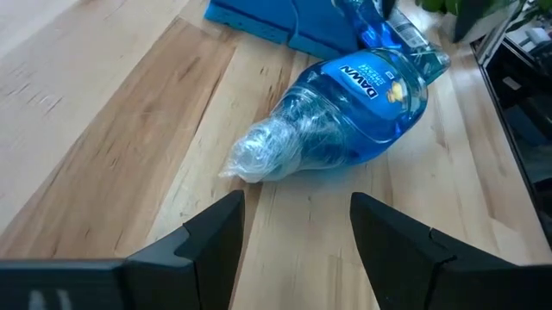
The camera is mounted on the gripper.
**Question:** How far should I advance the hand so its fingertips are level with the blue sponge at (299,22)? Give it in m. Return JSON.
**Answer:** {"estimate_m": 0.152}

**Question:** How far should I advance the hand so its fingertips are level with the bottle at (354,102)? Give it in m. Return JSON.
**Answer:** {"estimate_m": 0.069}

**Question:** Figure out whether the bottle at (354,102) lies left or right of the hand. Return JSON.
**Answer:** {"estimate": "right"}

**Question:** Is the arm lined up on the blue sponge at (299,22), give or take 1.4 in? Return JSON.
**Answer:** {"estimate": false}

